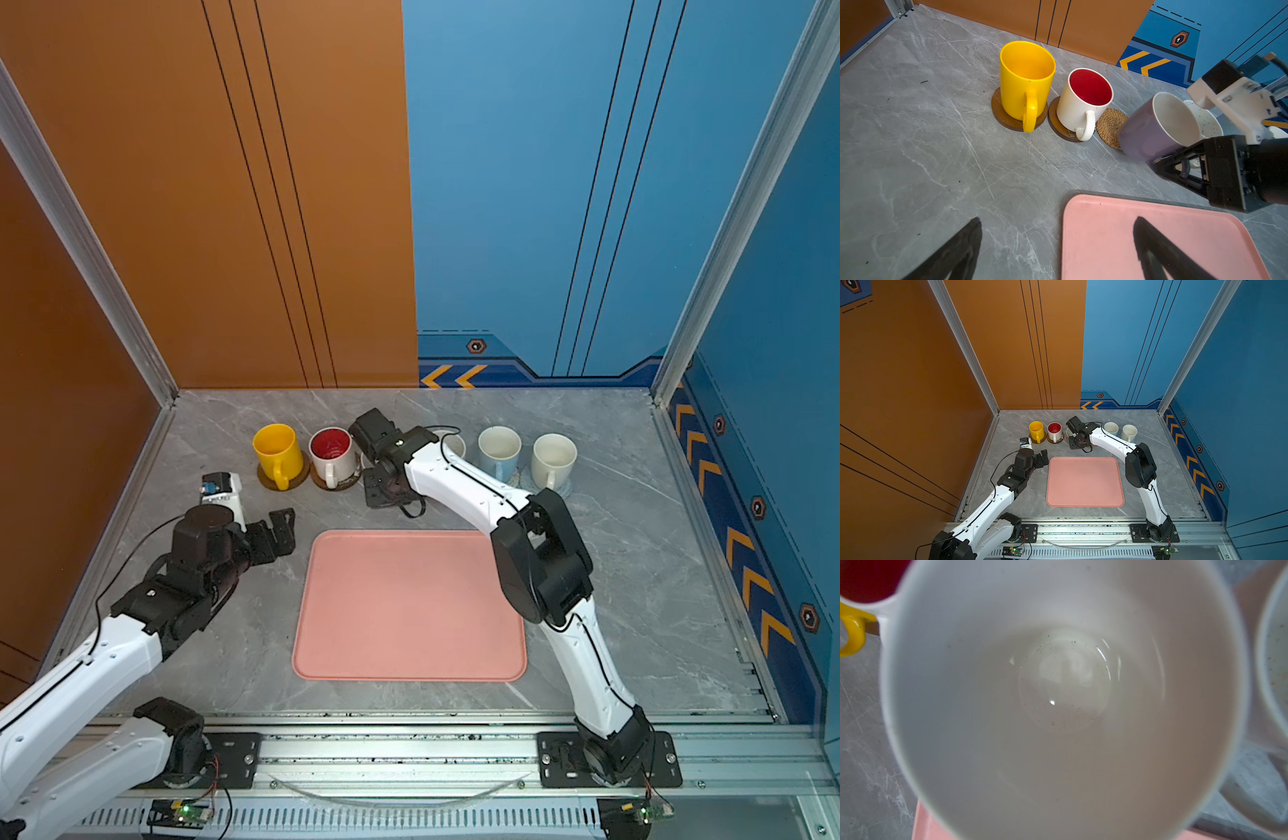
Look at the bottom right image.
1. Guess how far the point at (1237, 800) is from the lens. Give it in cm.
Approximately 15.1 cm
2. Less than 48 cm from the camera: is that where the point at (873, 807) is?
Yes
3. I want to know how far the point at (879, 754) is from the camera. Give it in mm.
Approximately 193 mm
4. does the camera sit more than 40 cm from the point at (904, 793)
No
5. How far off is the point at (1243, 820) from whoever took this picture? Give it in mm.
Approximately 151 mm
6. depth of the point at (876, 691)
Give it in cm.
Approximately 19.0 cm
